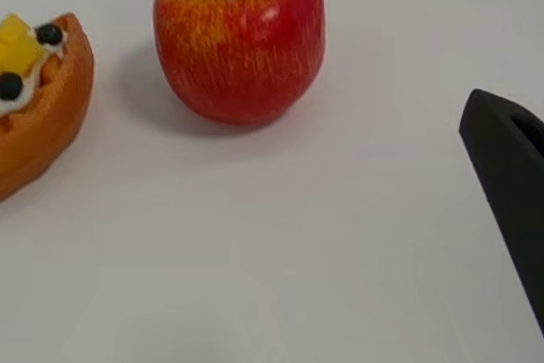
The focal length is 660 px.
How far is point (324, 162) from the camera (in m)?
0.30
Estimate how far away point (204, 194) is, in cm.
29.4
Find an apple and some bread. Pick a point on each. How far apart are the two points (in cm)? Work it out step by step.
Apple: at (238, 33), depth ≈ 27.2 cm
Bread: at (18, 101), depth ≈ 29.0 cm
Difference in the image plane ≈ 9.8 cm
Depth difference = 29.0 - 27.2 = 1.8 cm
Total distance = √(difference in the image plane² + depth difference²) = √(9.8² + 1.8²) = 10.0 cm
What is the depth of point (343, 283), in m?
0.25
